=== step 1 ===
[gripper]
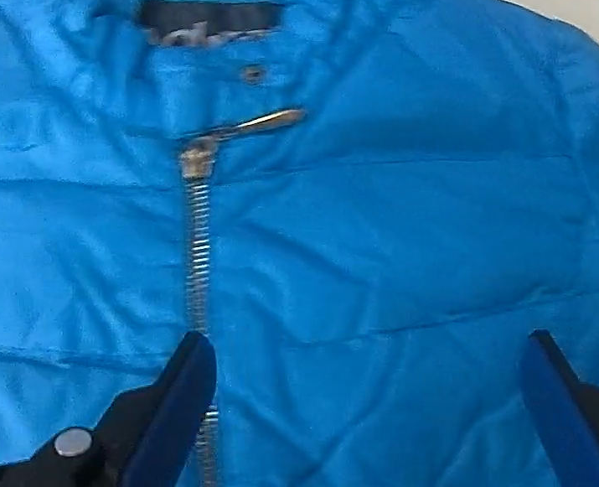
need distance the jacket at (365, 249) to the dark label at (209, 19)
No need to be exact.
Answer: 0.12 metres.
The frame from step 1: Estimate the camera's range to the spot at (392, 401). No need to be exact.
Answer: 0.17 metres.
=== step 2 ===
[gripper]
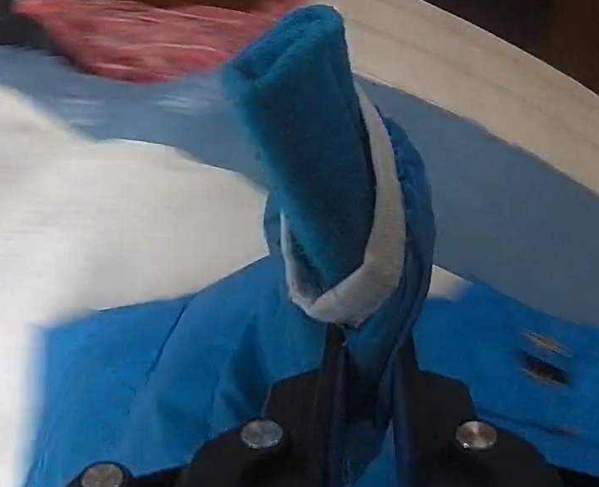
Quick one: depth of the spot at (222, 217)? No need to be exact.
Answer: 0.45 metres.
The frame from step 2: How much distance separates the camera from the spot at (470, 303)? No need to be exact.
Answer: 0.46 metres.
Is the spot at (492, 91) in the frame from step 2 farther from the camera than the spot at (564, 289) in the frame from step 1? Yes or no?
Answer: Yes.
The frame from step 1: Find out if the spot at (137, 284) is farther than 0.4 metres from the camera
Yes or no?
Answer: No.
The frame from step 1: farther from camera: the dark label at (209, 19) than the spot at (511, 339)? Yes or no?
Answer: Yes.
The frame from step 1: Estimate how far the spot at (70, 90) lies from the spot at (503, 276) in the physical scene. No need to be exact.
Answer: 0.19 metres.
